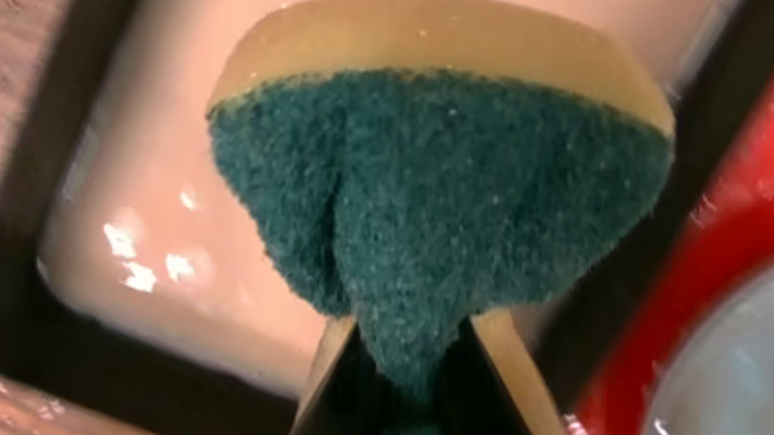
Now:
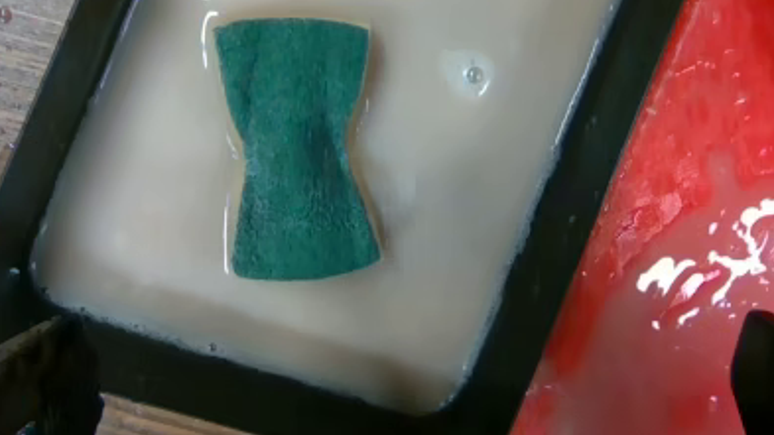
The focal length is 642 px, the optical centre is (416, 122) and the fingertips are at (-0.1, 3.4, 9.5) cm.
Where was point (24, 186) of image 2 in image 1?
[24, 191]
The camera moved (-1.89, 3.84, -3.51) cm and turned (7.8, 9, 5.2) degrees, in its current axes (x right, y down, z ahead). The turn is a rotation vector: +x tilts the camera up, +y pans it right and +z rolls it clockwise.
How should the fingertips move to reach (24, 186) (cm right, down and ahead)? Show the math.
Same point in image 1: (24, 191)
Lens distortion: small
Corrected for the turn = (24, 191) rotated by (-7.8, -9, -5.2) degrees = (-132, 342)
Parallax in x = -132 - 24 = -156 px
Pixels from centre = -132 - 416 = -548 px
Depth = (focal length * move right - pixels from centre * move ahead) / parallax = (642 * (-1.89) - (-548) * (-3.51)) / (-156) = (-1213.38 - 1923.48) / (-156) = -3136.86 / (-156) = 20.1 cm
Right of the camera = (x - centre x) * depth / focal length = (24 - 416) * 20.1 / 642 = -12.3 cm
Down from the camera = (y - centre y) * depth / focal length = (186 - 122) * 20.1 / 642 = 2.0 cm
From the fingertips = (right, down, depth) - fingertips = (-12.3, 2.0, 20.1) - (-0.1, 3.4, 9.5) = (-12.2, -1.4, 10.6) cm
Between the fingers? no
